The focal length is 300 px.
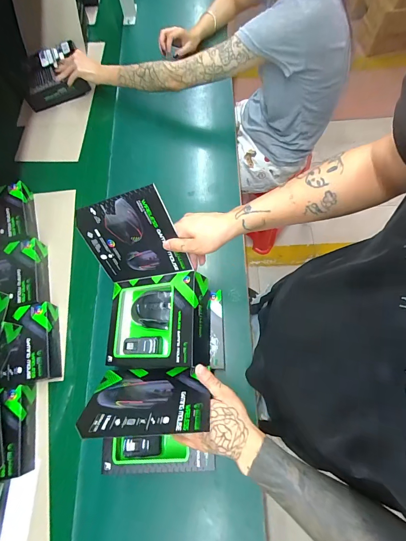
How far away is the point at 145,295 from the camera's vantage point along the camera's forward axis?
0.55 metres

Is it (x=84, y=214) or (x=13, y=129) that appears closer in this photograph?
(x=84, y=214)

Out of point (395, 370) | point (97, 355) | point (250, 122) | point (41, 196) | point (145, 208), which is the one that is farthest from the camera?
point (250, 122)

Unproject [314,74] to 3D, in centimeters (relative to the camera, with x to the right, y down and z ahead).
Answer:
(27.6, -48.3, 72.9)

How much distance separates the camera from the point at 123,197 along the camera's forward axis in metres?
0.46

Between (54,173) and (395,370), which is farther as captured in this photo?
(54,173)

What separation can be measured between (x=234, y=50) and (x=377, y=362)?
712mm

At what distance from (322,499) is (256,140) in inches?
35.70

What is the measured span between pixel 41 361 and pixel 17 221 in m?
0.33

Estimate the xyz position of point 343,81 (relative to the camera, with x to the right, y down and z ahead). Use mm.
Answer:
(371, -499, 781)

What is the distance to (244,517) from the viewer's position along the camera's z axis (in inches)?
20.79

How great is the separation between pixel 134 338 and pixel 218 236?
9.81 inches

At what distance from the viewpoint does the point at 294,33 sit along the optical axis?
2.100 ft

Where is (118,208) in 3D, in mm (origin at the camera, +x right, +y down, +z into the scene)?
(-135, -100, 473)

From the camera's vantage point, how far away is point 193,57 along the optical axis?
0.69 m

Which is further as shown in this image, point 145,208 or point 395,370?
point 145,208

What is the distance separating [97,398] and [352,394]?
0.35m

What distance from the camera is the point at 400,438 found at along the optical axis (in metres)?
0.21

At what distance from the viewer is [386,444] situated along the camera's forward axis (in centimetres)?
22.3

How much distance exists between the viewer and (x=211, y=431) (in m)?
0.42

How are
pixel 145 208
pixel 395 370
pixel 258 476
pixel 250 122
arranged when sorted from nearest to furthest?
pixel 395 370 → pixel 258 476 → pixel 145 208 → pixel 250 122

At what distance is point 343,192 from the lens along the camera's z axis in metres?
0.40

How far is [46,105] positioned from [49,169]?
0.21 metres
